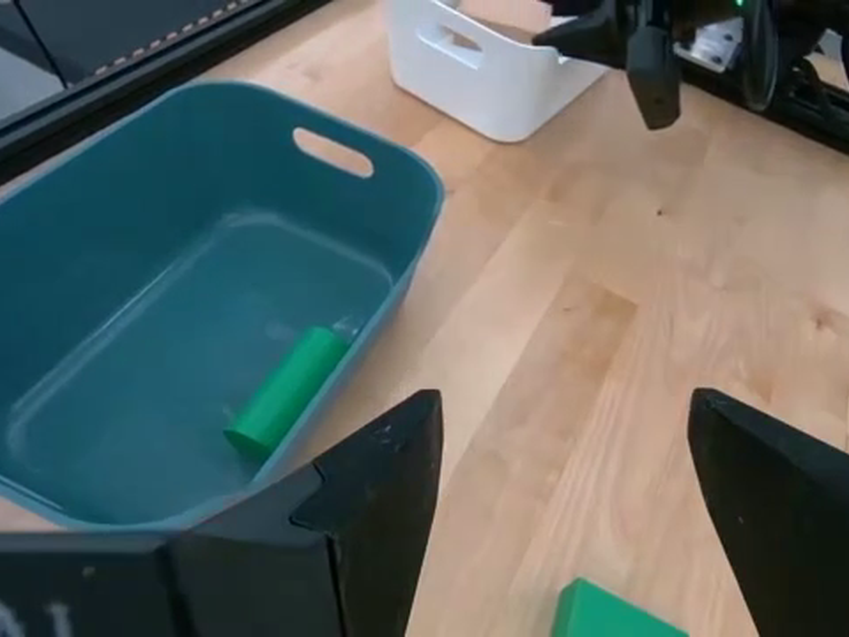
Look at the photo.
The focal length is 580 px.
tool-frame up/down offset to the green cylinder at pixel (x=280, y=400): down: 5.9 centimetres
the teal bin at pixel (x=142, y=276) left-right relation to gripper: left
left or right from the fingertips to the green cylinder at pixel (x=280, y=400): left
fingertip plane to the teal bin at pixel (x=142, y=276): 18.0 centimetres
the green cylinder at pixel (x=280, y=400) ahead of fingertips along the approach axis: 12.1 centimetres
